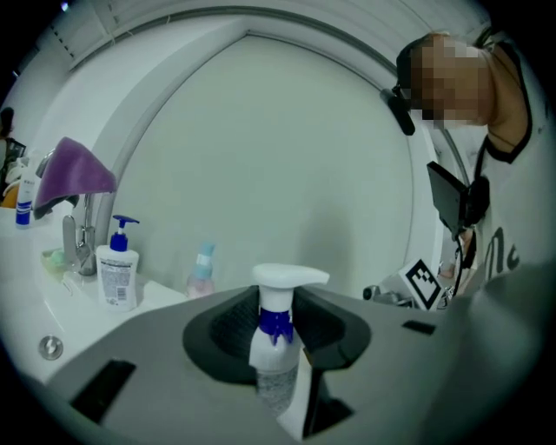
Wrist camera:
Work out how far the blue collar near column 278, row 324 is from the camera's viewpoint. Around 0.090 meters.
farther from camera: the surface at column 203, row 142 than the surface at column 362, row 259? No.
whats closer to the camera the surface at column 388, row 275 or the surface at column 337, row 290 The surface at column 337, row 290.
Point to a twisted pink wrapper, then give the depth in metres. I can't find the twisted pink wrapper in this picture.
